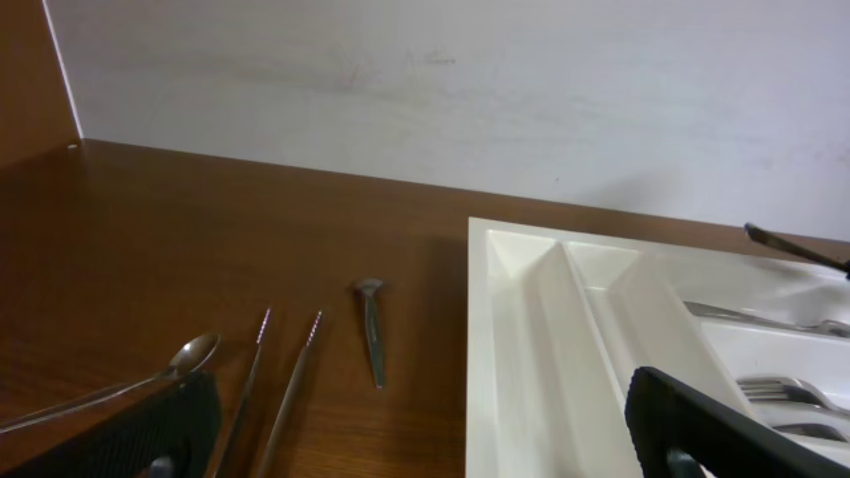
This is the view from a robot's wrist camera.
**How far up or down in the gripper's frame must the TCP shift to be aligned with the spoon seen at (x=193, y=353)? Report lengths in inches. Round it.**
down: 5 inches

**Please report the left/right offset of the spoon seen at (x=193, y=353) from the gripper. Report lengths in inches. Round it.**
left: 7 inches

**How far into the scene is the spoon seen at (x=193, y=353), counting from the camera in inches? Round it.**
12 inches

